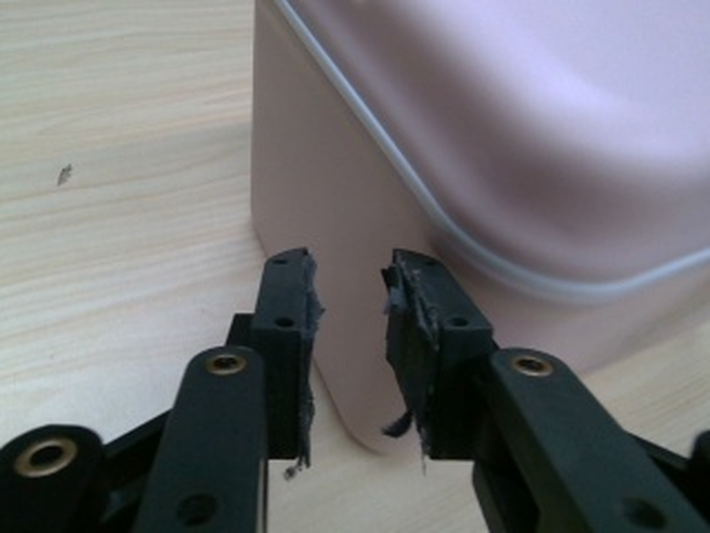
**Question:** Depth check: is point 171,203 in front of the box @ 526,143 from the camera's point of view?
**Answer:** Nope.

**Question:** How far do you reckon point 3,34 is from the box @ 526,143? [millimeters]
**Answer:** 383

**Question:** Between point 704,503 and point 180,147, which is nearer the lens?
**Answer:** point 704,503

